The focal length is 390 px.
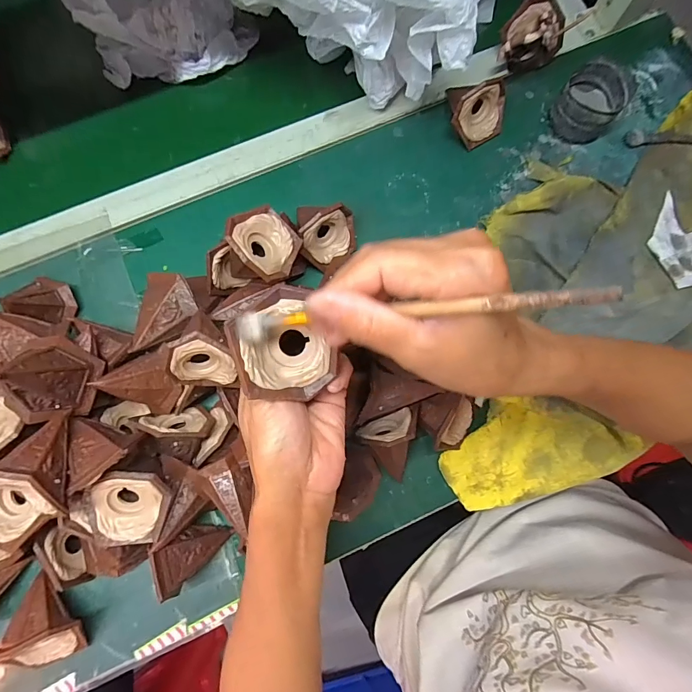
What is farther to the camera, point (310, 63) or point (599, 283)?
point (310, 63)

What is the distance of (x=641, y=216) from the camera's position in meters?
0.438

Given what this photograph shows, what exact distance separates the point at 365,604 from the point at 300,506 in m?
0.352

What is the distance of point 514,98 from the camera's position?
47.1 centimetres

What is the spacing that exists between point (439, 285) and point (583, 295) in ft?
0.173

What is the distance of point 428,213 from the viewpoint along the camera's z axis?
17.10 inches

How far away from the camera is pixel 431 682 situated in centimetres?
33.4

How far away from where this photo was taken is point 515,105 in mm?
470

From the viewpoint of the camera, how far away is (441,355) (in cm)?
17.9

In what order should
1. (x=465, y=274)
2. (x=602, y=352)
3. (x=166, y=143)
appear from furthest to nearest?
(x=166, y=143) > (x=602, y=352) > (x=465, y=274)

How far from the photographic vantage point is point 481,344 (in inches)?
6.96

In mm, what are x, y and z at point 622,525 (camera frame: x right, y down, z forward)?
(288, 187, 409)

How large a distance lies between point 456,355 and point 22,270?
0.465 m

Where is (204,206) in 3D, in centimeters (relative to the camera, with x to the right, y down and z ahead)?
(-15.6, -15.4, 43.2)

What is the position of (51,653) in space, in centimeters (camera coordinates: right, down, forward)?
(-25.6, 26.7, 34.0)

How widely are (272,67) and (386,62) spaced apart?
0.148 m

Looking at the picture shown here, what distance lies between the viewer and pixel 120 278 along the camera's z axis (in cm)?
41.5

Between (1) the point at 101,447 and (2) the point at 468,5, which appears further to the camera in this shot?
(2) the point at 468,5

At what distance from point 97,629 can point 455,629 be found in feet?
1.060

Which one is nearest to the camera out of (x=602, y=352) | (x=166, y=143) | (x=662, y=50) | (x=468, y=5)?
(x=602, y=352)

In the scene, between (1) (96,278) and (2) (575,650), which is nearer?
(2) (575,650)

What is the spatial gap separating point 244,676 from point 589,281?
46.1cm

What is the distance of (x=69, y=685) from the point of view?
34.7 cm
